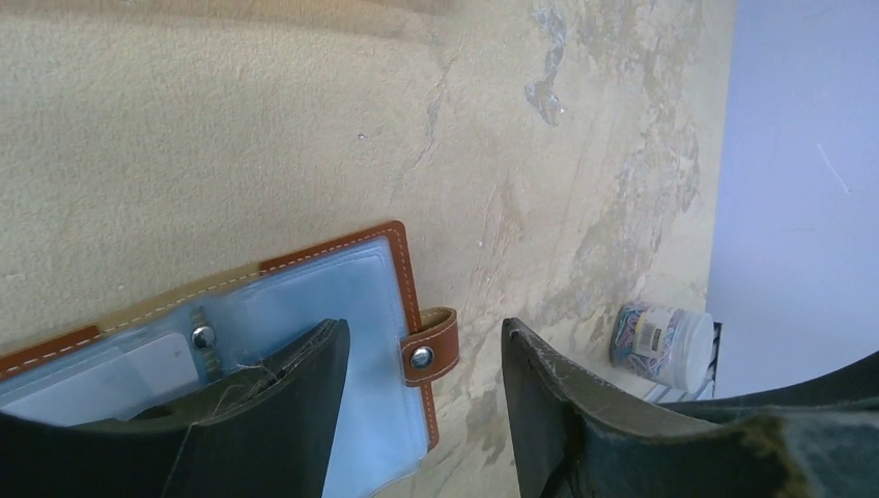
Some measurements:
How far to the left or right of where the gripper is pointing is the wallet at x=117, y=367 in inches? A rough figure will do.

left: 3

